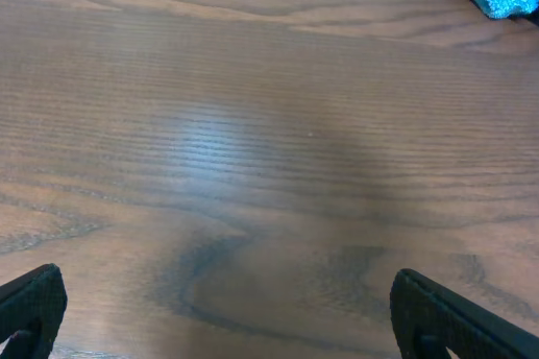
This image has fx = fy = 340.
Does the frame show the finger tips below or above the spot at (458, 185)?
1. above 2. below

2. below

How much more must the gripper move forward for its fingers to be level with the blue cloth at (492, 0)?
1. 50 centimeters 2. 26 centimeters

2. 26 centimeters

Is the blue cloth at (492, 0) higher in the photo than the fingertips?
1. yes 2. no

1. yes

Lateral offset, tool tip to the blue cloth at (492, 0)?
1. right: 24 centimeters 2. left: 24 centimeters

1. right: 24 centimeters

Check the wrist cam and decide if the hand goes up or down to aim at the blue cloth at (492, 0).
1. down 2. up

2. up

